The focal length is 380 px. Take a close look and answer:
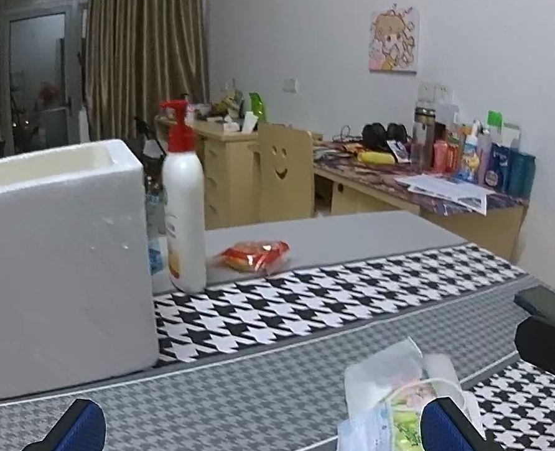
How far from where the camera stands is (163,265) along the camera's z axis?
45.0 cm

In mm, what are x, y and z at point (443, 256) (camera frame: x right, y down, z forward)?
(247, 39, 531)

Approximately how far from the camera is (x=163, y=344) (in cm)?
31.1

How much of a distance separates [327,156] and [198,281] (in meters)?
0.93

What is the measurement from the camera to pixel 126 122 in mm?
3406

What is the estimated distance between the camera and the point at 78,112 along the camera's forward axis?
3334 millimetres

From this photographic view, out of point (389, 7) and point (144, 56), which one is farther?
point (144, 56)

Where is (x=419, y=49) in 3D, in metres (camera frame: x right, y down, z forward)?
(0.579, -0.744, 1.388)

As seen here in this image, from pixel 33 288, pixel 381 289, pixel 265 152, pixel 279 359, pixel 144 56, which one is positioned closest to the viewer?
pixel 33 288

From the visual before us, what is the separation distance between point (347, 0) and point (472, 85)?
2.879 feet

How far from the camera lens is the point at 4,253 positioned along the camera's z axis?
197 millimetres

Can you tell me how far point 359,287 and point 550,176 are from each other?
38.60 inches

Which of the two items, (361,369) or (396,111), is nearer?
(361,369)

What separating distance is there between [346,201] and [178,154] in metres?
0.77

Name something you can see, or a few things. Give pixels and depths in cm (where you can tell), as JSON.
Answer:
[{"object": "green packet", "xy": [412, 442]}, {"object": "white foam box", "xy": [34, 265], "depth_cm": 21.0}, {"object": "red snack packet", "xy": [255, 253], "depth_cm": 44.7}, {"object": "houndstooth cloth", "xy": [259, 304], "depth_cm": 38.1}, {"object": "white pump bottle", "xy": [185, 218], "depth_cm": 36.7}, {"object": "clear plastic bag", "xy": [383, 371]}]

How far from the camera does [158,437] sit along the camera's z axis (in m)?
0.21

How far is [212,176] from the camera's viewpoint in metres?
2.13

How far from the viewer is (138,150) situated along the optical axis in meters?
3.12
